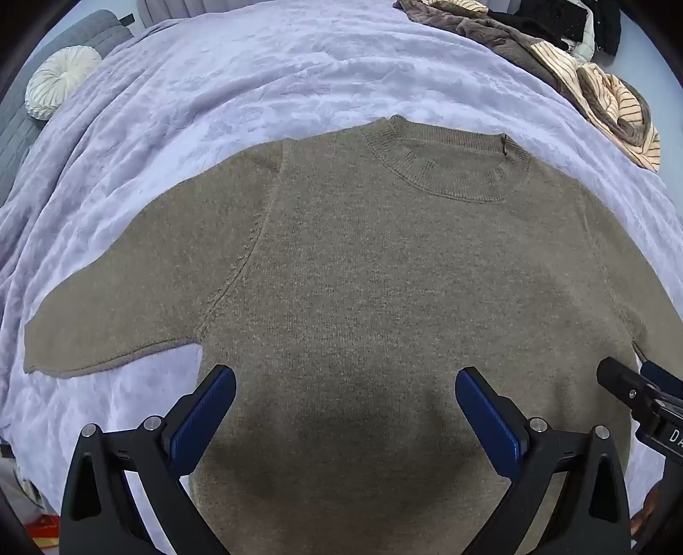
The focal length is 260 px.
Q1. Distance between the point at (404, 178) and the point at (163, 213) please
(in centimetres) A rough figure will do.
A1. 22 centimetres

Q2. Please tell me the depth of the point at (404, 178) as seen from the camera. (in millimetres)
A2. 203 millimetres

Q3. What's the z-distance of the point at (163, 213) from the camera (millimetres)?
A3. 202 millimetres

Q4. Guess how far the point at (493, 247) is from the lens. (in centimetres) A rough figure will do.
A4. 18 centimetres

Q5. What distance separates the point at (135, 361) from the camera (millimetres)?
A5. 168 millimetres

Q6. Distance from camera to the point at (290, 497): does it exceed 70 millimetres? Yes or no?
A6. yes

